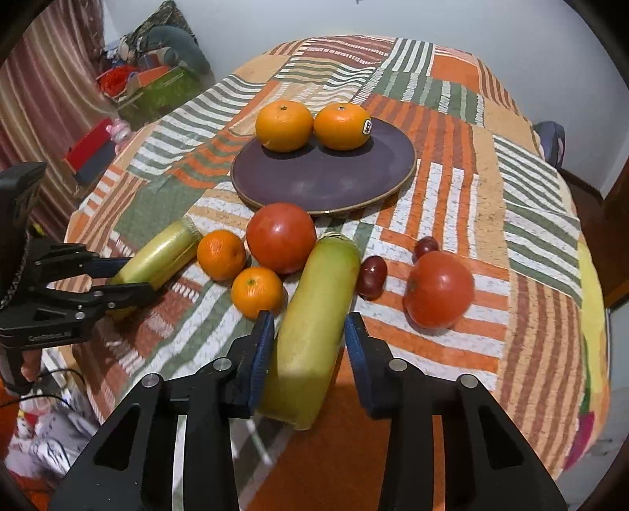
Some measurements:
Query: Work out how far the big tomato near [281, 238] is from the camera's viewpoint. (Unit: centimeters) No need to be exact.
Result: 15 cm
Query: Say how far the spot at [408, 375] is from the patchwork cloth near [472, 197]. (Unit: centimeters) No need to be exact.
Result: 20 cm
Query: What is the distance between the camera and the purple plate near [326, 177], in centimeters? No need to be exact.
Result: 23 cm
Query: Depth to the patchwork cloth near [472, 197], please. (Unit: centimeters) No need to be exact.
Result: 19 cm
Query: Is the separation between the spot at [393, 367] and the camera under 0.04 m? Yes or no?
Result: no
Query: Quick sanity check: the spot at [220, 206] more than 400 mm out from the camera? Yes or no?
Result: no
